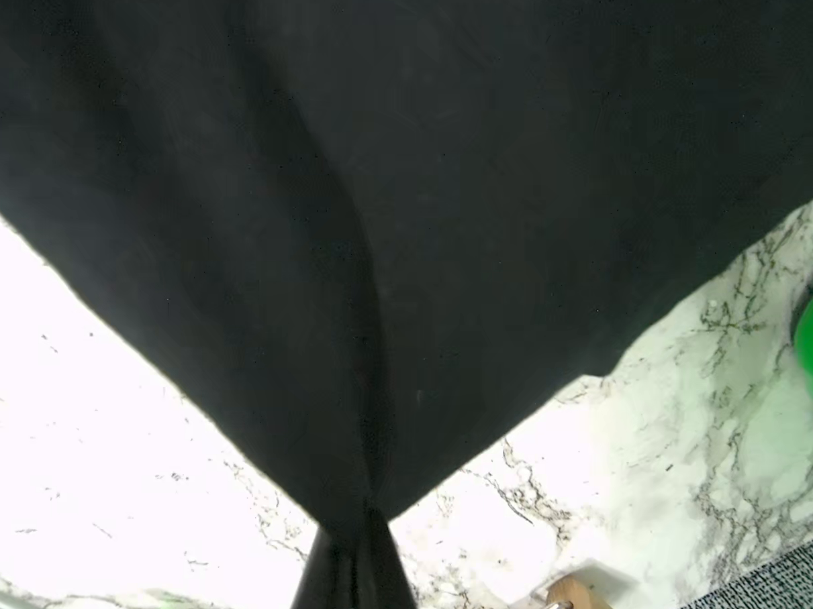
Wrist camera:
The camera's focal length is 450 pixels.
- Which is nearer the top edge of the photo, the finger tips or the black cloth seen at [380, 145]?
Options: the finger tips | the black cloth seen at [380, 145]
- the black cloth seen at [380, 145]
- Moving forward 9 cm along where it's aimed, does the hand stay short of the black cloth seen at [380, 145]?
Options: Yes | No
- No
